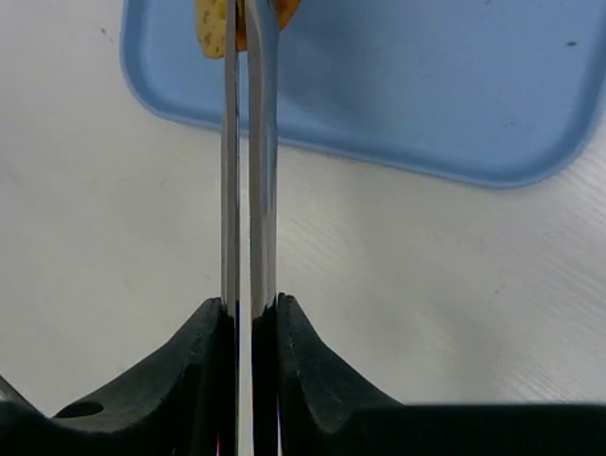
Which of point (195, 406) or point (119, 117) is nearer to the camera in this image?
point (195, 406)

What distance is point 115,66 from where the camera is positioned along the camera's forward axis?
10.69 inches

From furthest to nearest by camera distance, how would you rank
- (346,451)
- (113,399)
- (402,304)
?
1. (402,304)
2. (113,399)
3. (346,451)

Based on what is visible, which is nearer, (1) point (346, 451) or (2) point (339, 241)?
(1) point (346, 451)

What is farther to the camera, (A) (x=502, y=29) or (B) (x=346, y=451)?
(A) (x=502, y=29)

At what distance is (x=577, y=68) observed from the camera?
0.692ft

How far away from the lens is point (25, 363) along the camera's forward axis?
326 millimetres

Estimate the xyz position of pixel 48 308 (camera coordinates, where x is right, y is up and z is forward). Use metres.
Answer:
(-0.158, -0.050, 0.313)

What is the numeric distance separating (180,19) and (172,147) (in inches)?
2.48

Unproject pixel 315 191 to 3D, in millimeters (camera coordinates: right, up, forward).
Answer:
(6, 17, 251)

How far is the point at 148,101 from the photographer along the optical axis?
264mm

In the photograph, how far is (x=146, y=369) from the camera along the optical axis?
0.296 ft

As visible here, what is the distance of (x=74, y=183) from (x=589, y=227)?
0.259 meters

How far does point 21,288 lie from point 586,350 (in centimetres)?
31.1

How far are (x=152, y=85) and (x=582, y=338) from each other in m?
0.233

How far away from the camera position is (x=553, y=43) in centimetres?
21.2

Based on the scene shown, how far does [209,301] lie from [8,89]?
23.7cm

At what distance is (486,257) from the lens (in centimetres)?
23.4

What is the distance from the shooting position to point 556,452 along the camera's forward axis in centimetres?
3.2

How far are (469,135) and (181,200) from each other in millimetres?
144

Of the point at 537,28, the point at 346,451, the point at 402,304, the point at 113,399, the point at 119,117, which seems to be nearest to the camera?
the point at 346,451

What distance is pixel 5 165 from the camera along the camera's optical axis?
305mm

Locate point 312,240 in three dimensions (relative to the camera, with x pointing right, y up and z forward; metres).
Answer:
(0.005, -0.006, 0.256)
